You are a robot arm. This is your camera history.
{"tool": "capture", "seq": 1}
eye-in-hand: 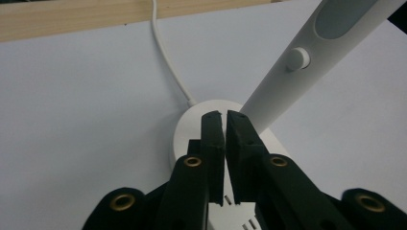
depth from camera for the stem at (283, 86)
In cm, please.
10.4 cm

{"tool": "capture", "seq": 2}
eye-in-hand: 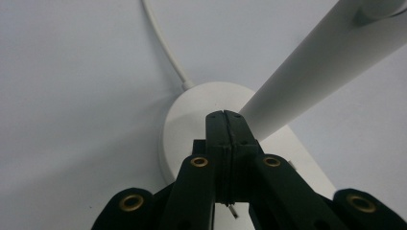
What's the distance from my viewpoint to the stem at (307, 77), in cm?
7.4 cm

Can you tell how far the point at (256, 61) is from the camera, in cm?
23.3 cm

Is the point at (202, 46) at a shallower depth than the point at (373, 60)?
no

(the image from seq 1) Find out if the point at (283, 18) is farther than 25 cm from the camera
yes

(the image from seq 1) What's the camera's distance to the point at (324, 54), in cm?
8.5 cm

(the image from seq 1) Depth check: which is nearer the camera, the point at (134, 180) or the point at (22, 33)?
the point at (134, 180)

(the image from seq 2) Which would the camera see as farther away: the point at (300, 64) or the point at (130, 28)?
the point at (130, 28)

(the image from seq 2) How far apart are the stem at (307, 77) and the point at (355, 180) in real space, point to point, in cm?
18.2 cm

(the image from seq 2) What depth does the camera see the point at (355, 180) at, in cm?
19.8 cm

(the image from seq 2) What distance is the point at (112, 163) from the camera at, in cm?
14.8 cm

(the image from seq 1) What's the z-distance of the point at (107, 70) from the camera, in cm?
23.2 cm

